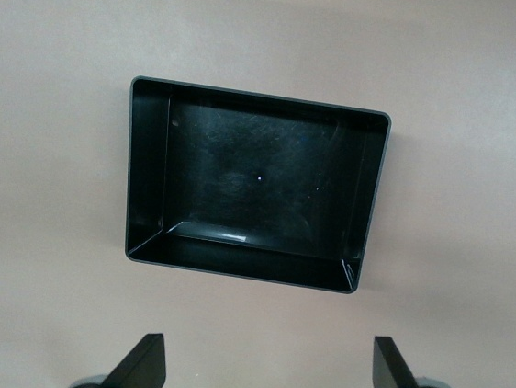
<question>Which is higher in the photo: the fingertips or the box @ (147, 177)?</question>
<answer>In the photo, the box @ (147, 177) appears higher than the fingertips.</answer>
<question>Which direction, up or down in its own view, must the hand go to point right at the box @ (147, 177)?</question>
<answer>The answer is up.</answer>
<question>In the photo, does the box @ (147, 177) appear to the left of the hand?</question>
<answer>Yep</answer>
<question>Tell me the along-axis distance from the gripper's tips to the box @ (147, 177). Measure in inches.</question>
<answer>Around 13.9 inches forward.</answer>
